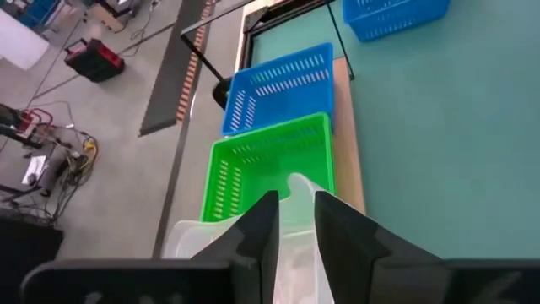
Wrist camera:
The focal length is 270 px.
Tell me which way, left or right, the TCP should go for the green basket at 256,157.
left
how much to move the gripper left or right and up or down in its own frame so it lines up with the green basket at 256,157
left by 0.033 meters / down by 0.074 meters
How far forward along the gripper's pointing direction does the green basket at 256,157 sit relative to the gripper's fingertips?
0.248 meters
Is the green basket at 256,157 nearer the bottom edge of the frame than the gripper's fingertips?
no
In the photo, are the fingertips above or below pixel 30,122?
below
